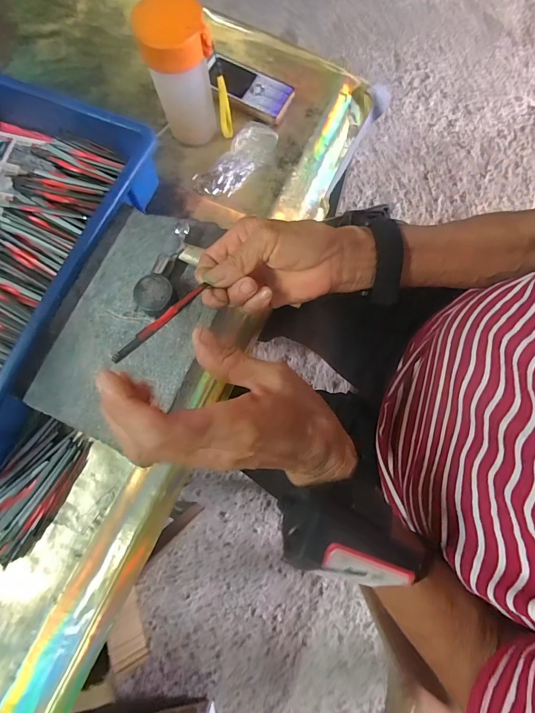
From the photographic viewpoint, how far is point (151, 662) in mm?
803

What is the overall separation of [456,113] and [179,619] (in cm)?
158.2

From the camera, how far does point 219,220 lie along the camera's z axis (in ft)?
1.48

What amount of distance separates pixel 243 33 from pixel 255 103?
0.396 ft

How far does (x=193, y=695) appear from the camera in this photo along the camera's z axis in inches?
30.37

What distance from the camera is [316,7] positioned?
1.22m

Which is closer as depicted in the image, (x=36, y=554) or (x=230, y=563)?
(x=36, y=554)

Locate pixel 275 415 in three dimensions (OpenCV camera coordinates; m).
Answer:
(0.004, 0.030, 0.182)

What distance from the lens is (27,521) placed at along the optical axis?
34.9 cm

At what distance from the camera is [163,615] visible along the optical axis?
0.81 meters

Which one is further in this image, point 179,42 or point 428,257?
point 179,42

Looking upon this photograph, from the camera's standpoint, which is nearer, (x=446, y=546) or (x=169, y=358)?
(x=446, y=546)

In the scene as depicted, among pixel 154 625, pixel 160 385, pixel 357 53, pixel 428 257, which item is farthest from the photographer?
pixel 357 53

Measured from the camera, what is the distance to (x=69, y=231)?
0.40m

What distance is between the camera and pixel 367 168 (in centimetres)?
107.9

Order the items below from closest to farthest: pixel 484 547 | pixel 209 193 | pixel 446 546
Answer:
pixel 484 547, pixel 446 546, pixel 209 193

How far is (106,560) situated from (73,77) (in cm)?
61.2

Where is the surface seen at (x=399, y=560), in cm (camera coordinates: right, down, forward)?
(6.9, 10.6, 18.7)

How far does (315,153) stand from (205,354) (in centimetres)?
38.8

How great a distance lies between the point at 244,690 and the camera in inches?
30.42

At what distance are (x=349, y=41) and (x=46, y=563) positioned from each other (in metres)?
1.56

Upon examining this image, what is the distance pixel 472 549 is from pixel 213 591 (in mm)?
770

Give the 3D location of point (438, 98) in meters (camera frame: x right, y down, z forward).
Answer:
(0.531, -0.802, 1.116)
